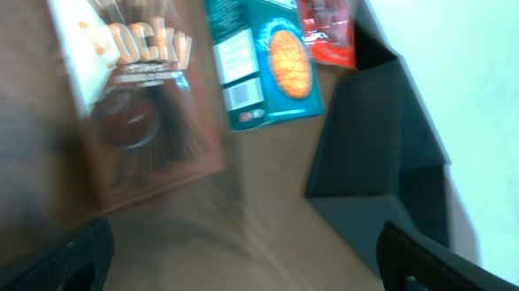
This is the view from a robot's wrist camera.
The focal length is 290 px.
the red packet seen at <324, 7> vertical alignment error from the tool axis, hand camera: 5.6 centimeters up
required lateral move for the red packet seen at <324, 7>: right
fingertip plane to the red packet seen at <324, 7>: 27.3 centimeters
